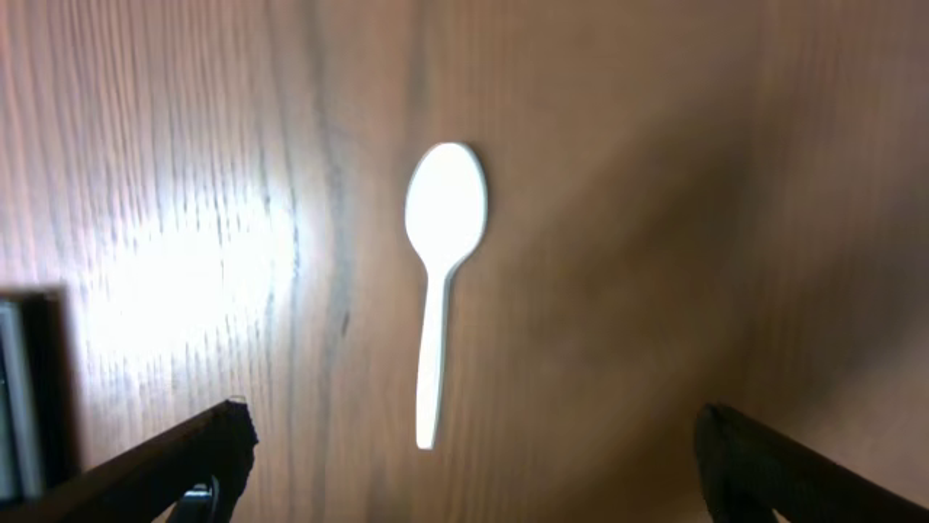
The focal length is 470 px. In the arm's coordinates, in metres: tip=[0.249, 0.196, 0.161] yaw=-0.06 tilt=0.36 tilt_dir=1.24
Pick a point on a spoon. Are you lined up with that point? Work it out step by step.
Spoon: pixel (446, 195)
Spot straight below the gripper: (436, 291)
Gap right in the picture ≈ 0.005 m
Gap up in the picture ≈ 0.051 m
Picture right, in the arm's axes = (cos(yaw), sin(yaw)) = (cos(-0.06), sin(-0.06)) = (0.998, -0.060)
Picture up, in the arm's axes = (-sin(yaw), cos(yaw)) = (0.060, 0.998)
Move = gap right · picture right + gap up · picture up = 0.005 · (0.998, -0.060) + 0.051 · (0.060, 0.998) = (0.008, 0.051) m
Goal = tip + move = (0.249, 0.196) + (0.008, 0.051) = (0.257, 0.247) m
Distance to move = √(0.008² + 0.051²) = 0.052 m
Lined up (within 0.02 m)? 0.052 ≥ 0.02, so no
